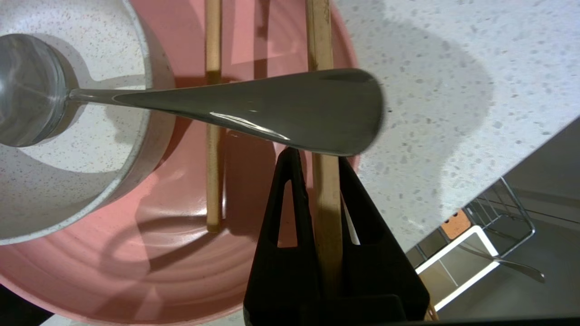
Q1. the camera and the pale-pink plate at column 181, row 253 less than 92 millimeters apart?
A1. no

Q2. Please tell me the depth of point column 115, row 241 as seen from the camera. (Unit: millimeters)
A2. 171

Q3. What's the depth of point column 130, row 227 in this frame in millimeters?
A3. 174

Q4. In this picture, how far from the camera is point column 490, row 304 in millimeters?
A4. 441

